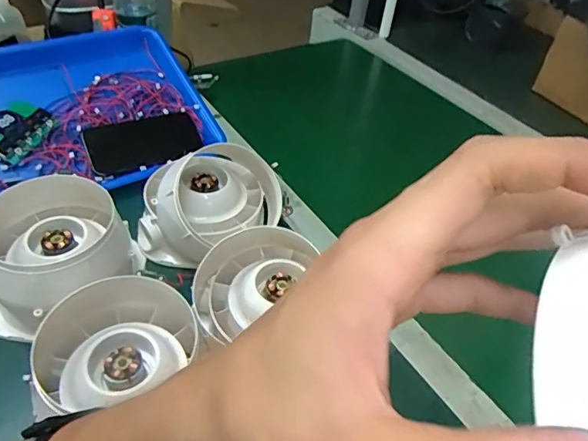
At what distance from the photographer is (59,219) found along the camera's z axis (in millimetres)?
461

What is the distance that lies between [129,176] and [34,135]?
0.13m

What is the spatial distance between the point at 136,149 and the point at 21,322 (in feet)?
0.89

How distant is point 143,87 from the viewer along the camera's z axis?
0.67 metres

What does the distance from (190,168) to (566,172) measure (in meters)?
0.44

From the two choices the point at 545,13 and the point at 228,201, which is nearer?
the point at 228,201

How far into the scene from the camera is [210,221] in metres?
0.52

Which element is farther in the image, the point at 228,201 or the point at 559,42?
the point at 559,42

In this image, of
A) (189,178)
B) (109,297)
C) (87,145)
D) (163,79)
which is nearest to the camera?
(109,297)

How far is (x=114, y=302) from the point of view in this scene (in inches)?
16.46

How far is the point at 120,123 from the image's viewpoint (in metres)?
0.63

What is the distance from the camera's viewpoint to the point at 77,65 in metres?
0.66

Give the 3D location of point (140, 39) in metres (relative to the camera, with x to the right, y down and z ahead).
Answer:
(-0.225, -0.265, 0.699)

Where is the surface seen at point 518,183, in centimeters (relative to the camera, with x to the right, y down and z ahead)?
(6.0, -1.0, 13.5)

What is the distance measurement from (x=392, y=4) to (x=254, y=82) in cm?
36.6

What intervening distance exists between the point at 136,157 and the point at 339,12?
65.8 centimetres

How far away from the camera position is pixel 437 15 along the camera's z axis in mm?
1129

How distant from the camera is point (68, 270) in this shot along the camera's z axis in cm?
40.1

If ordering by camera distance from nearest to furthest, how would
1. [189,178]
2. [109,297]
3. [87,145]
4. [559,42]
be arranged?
[109,297] → [189,178] → [87,145] → [559,42]

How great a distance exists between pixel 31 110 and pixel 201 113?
0.21 metres

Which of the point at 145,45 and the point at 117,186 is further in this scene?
the point at 145,45

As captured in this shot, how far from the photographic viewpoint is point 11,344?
445 mm

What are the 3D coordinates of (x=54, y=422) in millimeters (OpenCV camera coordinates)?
(-117, 98, 243)
